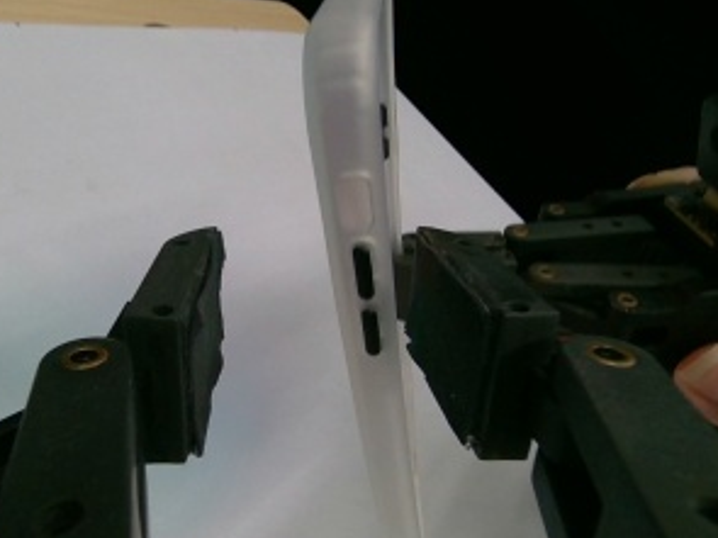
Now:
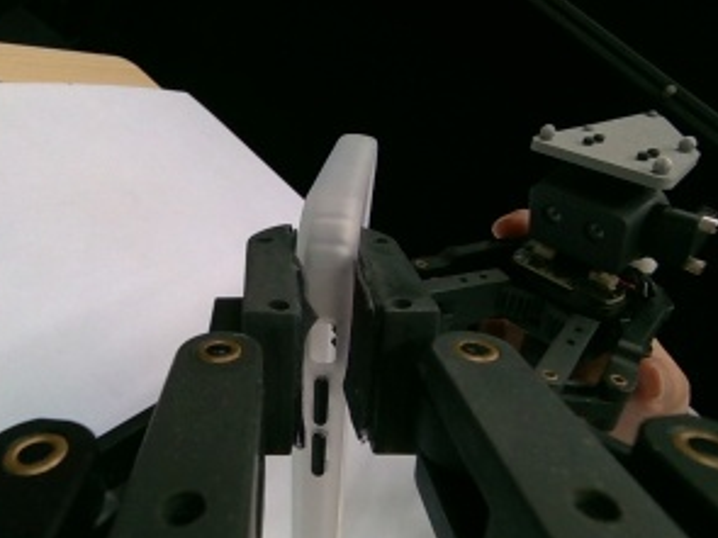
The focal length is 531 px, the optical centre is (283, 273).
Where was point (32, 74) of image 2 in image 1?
[199, 19]
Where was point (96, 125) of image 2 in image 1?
[258, 73]
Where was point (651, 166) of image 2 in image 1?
out of view
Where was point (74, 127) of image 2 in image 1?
[237, 75]
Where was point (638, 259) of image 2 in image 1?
out of view
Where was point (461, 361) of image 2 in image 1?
on the gripper
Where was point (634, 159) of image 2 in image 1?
out of view
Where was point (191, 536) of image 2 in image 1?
on the gripper
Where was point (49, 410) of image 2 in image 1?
hidden
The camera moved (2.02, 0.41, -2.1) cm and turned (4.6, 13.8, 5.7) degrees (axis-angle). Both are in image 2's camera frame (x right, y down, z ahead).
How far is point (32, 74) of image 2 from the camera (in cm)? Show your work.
In image 1: (199, 19)
Lens distortion: small
Without the rotation = (199, 19) rotated by (-4.6, -13.8, -5.7) degrees = (41, 69)
Shift in x = 41 - 32 = 9 px, too small to triangulate
Depth by eye ≈ 51.5 cm
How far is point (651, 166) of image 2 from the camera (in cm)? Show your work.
In image 1: out of view, so can't triangulate
Depth by eye ≈ 18.8 cm
